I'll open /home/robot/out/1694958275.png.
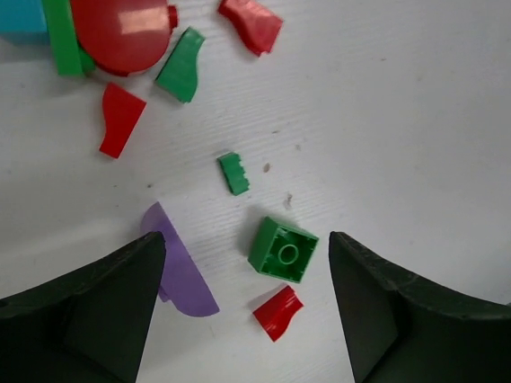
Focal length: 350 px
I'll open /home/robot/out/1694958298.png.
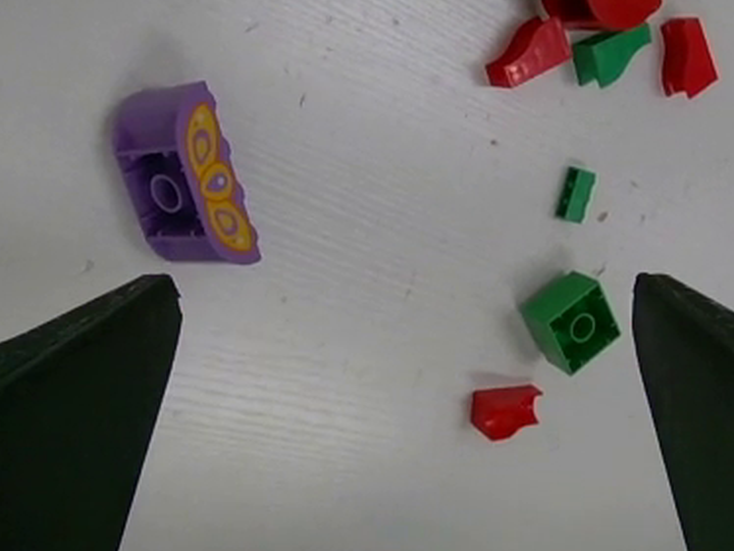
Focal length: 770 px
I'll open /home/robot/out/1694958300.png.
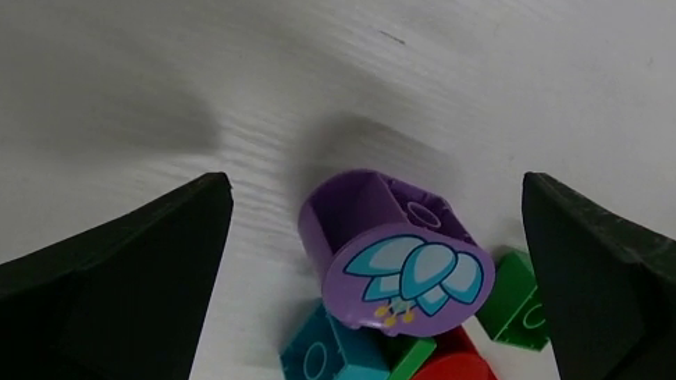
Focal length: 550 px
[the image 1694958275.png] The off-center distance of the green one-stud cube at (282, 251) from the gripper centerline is 2.2 centimeters right.
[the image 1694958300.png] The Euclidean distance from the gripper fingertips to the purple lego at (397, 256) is 2.7 centimeters.
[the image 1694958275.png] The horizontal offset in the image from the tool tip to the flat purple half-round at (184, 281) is 3.2 centimeters left.
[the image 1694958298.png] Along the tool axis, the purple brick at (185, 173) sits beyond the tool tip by 7.6 centimeters.
